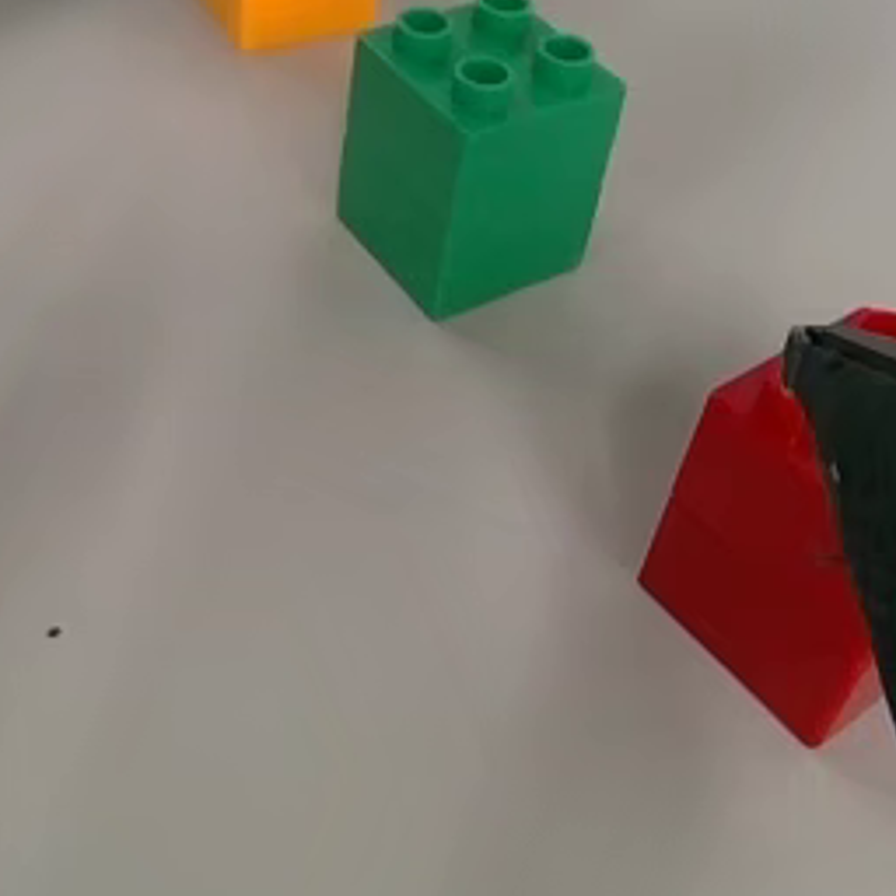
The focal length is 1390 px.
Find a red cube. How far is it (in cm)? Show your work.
Pixel: (747, 554)
Edge pixels: (700, 420), (792, 733)
Size in pixels = sqrt((792 - 700)^2 + (733 - 420)^2) = 326 px
True size ≈ 4.2 cm
Distance = focal length * true size / size in pixels = 1390 * 4.2 / 326 = 17.9 cm
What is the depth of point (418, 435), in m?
0.213
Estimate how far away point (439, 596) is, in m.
0.190
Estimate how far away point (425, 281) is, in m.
0.230
